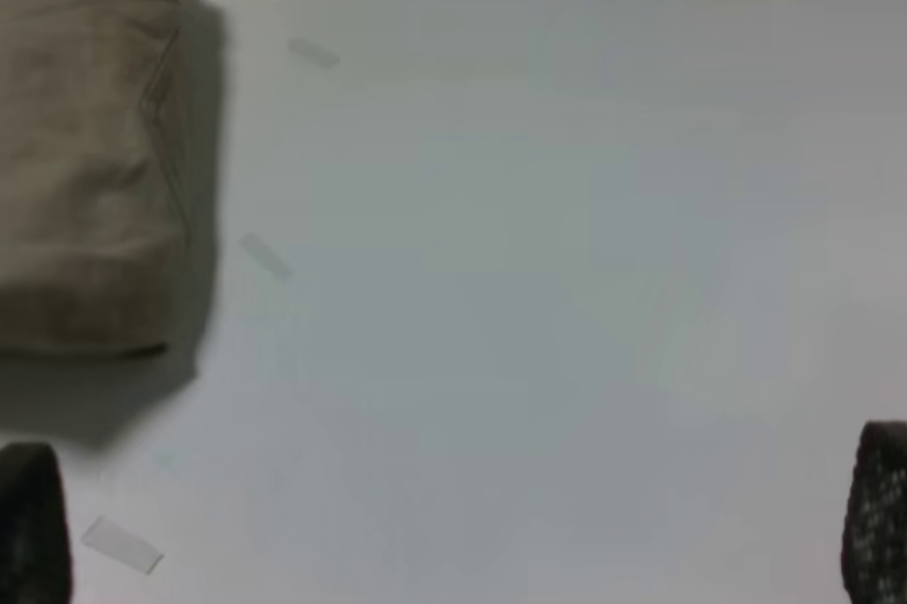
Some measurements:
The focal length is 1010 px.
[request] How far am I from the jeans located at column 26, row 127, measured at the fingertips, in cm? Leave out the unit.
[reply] 34.9
